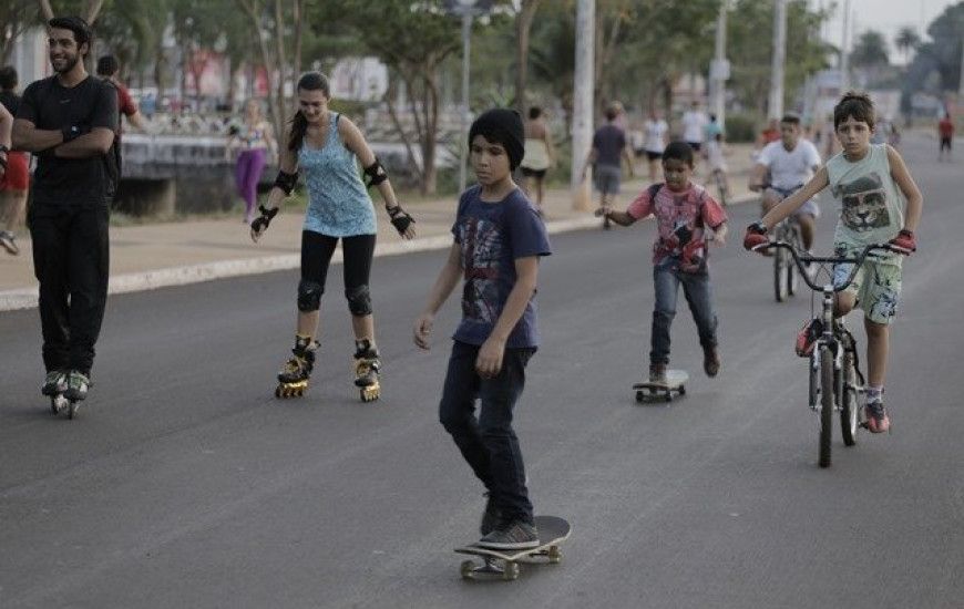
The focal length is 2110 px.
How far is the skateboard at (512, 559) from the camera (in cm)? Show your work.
Endpoints: (459, 573), (571, 529)
True size: about 40.4 cm
Apparent size = sqrt((571 - 459)^2 + (573 - 529)^2) = 120 px
Depth = focal length * true size / apparent size = 2110 * 40.4 / 120 = 710.4 cm
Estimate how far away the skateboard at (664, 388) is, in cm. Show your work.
Endpoints: (635, 399), (689, 376)
True size: about 32.1 cm
Apparent size = sqrt((689 - 635)^2 + (399 - 376)^2) = 59 px
Depth = focal length * true size / apparent size = 2110 * 32.1 / 59 = 1148.0 cm
